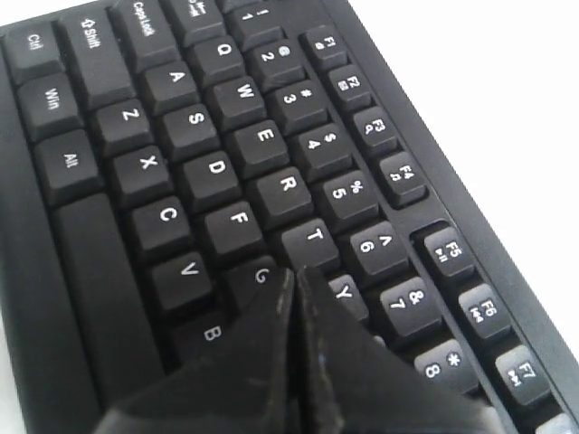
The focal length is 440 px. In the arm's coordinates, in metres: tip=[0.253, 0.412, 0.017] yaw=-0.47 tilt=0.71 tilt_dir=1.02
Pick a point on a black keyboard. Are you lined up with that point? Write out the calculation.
Black keyboard: at (195, 145)
Spot straight below the gripper: (292, 325)
Error right in the image ≈ -0.031 m
Error up in the image ≈ 0.056 m
Image right, in the arm's axes = (cos(yaw), sin(yaw)) = (cos(-0.47), sin(-0.47)) = (0.892, -0.453)
Image up, in the arm's axes = (-sin(yaw), cos(yaw)) = (0.453, 0.892)
Move = error right × image right + error up × image up = -0.031 × (0.892, -0.453) + 0.056 × (0.453, 0.892) = (-0.002, 0.064) m
Goal = tip + move = (0.253, 0.412) + (-0.002, 0.064) = (0.251, 0.476) m
Distance to move = √((-0.002)² + 0.064²) = 0.064 m
Lined up (within 0.02 m)? 0.064 ≥ 0.02, so no
